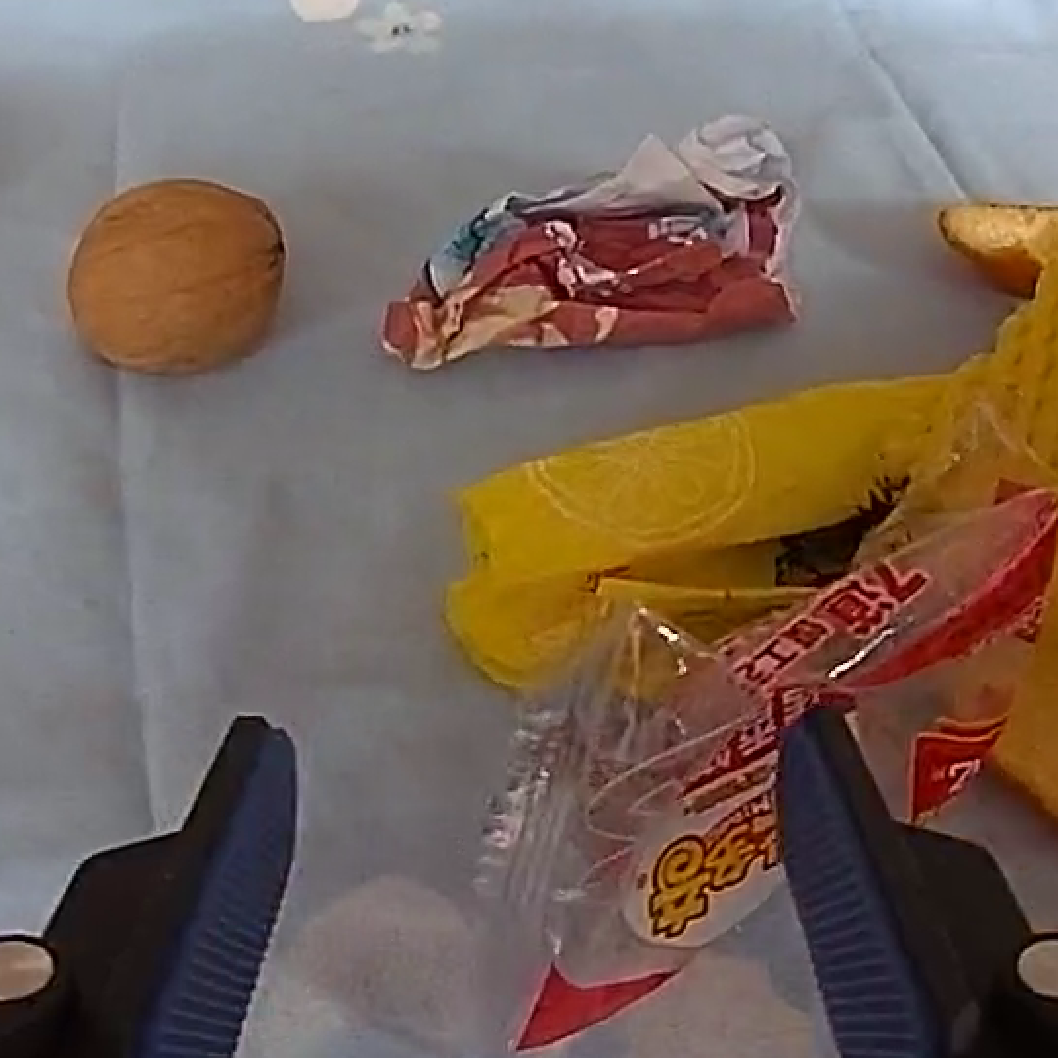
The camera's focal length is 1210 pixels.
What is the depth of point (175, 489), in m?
0.194
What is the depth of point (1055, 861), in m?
0.166
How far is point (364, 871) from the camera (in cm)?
15.5
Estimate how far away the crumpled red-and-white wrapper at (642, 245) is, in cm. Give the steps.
True size ≈ 8.0 cm
Edges: (393, 300), (794, 212)
Apparent size = √((794 − 393)² + (300 − 212)²) = 411 px
Depth = focal length × true size ÷ apparent size = 1210 × 8.0 ÷ 411 = 23.6 cm
